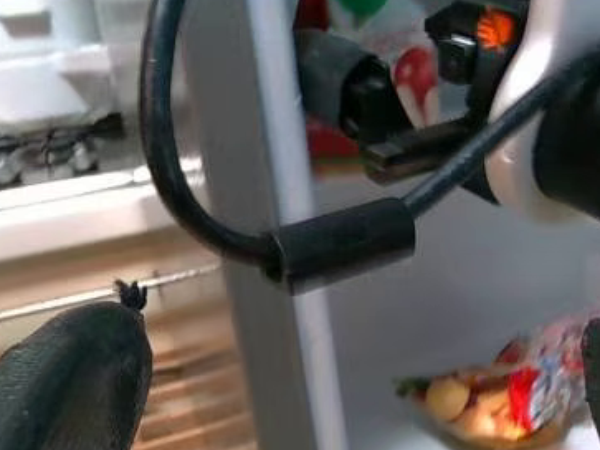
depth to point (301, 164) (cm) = 22.5
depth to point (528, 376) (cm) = 37.1
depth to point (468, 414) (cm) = 37.0
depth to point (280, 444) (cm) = 25.0
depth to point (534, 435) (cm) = 35.8
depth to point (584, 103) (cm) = 16.1
